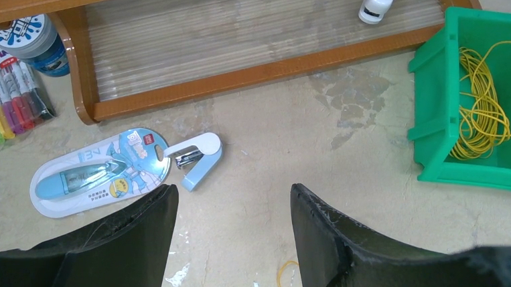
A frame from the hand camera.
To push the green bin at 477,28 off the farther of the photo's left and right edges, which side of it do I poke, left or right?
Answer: Right
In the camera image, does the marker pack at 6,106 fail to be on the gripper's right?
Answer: Yes
